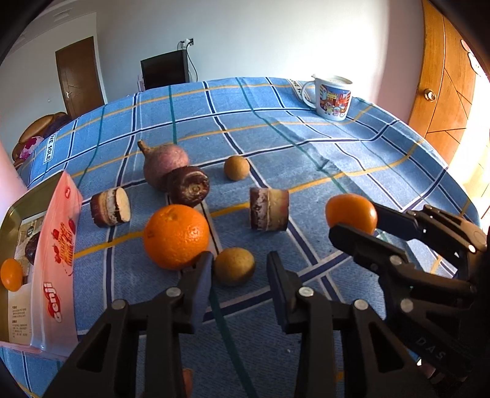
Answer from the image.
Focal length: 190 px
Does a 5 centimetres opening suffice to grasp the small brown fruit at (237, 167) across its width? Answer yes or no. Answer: yes
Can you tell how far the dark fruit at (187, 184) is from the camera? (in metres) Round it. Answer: 0.15 metres
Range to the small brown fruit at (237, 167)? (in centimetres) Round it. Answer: 18 centimetres
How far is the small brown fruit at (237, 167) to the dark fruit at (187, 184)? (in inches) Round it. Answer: 2 inches
